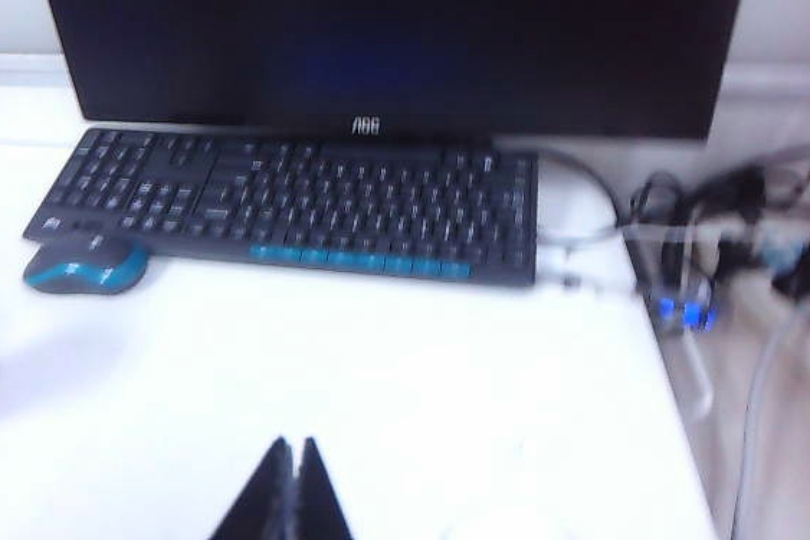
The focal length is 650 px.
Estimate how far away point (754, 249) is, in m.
0.562
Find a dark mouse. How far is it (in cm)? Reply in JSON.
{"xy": [104, 265], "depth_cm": 51.2}
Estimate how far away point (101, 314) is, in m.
0.509
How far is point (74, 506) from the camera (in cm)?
37.7
